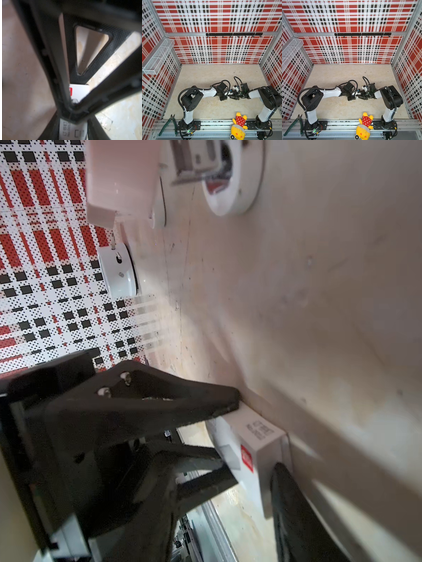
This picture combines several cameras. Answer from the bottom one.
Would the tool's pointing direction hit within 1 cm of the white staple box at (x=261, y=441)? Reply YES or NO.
NO

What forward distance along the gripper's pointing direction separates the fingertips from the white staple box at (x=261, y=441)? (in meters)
0.005

